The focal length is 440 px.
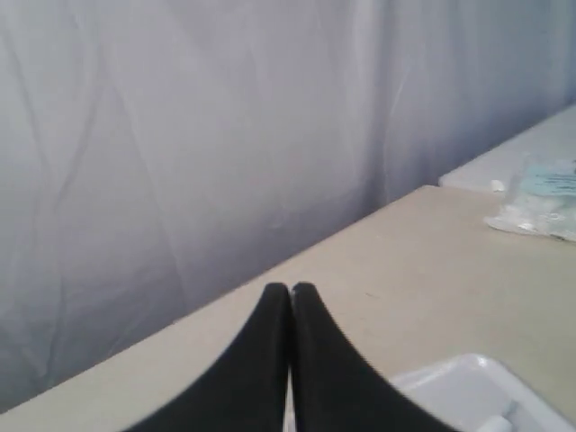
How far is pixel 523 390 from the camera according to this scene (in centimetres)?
46.8

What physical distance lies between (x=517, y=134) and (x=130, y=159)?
121.3 centimetres

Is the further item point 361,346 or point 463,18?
point 463,18

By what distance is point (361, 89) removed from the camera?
980 mm

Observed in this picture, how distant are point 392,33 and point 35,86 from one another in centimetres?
73.3

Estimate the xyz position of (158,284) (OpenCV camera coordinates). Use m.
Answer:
(-0.229, 0.160, 0.796)

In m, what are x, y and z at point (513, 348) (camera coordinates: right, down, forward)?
(0.272, 0.183, 0.536)

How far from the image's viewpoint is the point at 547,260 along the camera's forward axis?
2.319ft

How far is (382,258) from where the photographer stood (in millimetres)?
779

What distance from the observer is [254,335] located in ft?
0.286

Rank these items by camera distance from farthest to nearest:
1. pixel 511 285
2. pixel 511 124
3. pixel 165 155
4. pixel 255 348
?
pixel 511 124, pixel 165 155, pixel 511 285, pixel 255 348

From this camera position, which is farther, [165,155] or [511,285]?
[165,155]

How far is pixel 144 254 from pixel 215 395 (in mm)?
741

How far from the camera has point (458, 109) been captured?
121.6 centimetres

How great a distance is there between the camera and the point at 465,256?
74.8 cm

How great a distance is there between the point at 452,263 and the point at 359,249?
163 millimetres

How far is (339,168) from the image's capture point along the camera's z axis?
99.3 cm

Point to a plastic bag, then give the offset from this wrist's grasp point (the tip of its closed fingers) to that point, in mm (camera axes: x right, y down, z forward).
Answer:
(540,202), offset (466, -20, 705)
